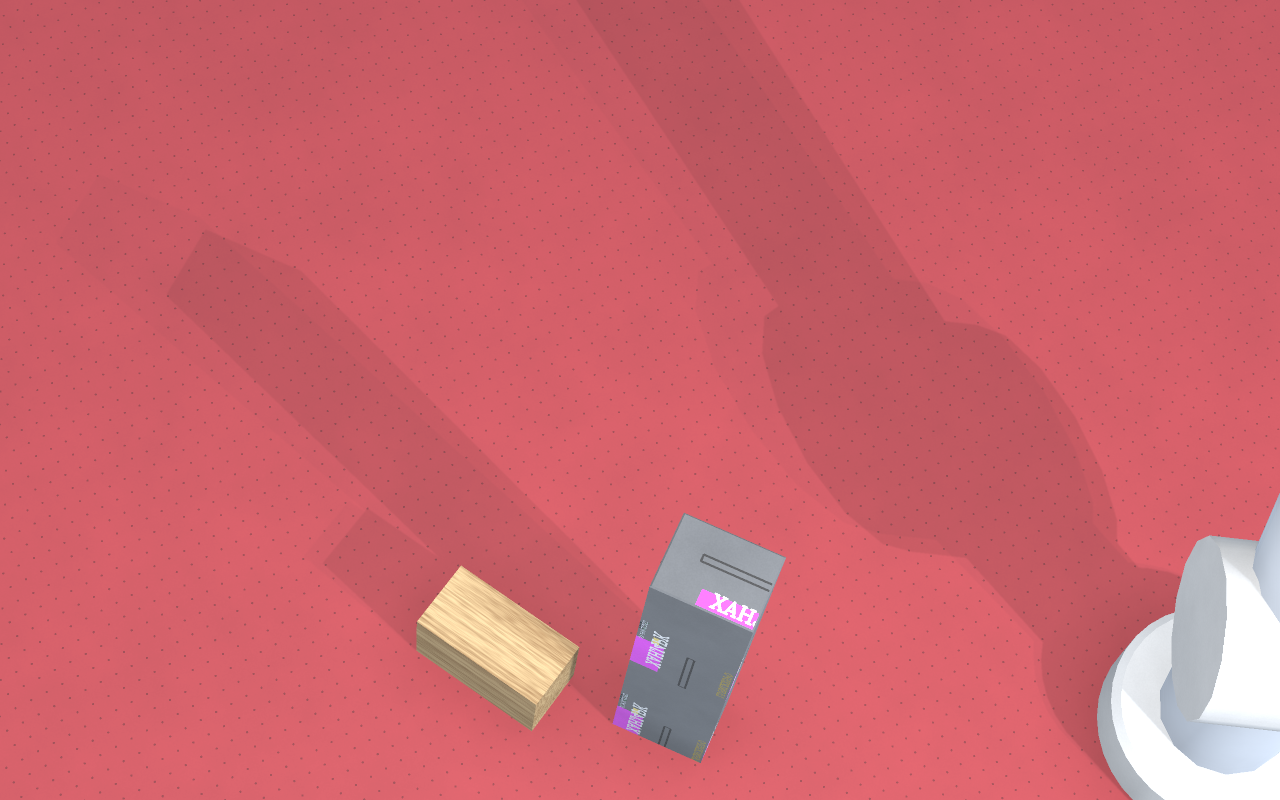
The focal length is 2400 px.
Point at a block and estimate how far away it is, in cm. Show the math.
Pixel: (496, 648)
Edges: (432, 603), (560, 692)
Span in the image = sqrt((560 - 432)**2 + (692 - 603)**2) = 156 px
Physical span ~ 7.7 cm
Depth = focal length * physical span / span in the image = 2400 * 7.7 / 156 = 118.5 cm
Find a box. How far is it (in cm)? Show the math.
Pixel: (695, 635)
Edges: (641, 617), (744, 659)
Span in the image = sqrt((744 - 641)**2 + (659 - 617)**2) = 111 px
Physical span ~ 4.9 cm
Depth = focal length * physical span / span in the image = 2400 * 4.9 / 111 = 105.9 cm
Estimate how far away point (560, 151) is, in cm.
134.7
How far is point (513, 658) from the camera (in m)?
1.175
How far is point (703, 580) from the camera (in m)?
1.032
